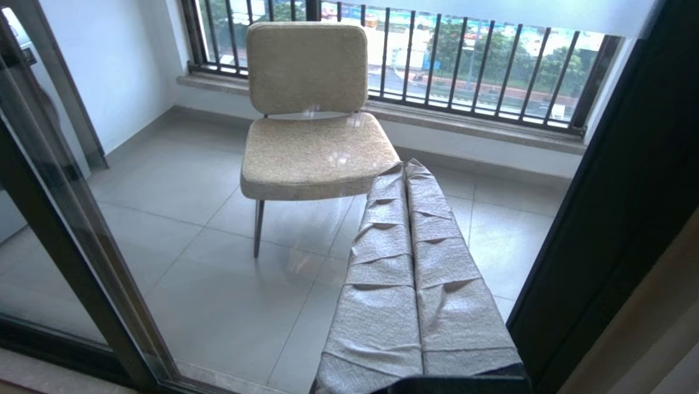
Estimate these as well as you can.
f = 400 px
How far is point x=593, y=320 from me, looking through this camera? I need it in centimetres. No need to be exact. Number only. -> 58
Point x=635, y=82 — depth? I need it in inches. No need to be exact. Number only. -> 15
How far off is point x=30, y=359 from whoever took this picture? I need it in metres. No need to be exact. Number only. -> 1.34
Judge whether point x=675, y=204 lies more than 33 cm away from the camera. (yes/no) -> Yes.
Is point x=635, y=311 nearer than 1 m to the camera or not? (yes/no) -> Yes.
